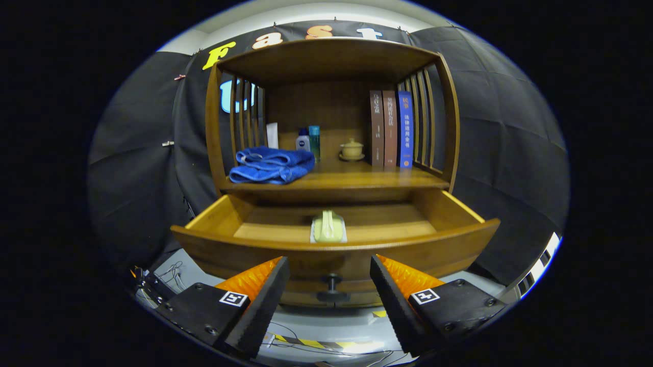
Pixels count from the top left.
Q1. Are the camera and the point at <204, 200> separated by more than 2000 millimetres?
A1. No.

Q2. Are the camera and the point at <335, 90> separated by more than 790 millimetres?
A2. No.

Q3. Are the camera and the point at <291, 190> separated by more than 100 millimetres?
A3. Yes.

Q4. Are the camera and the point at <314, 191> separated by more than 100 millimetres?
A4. Yes.

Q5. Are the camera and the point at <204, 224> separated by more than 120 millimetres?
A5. Yes.

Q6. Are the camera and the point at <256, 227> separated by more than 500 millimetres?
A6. No.

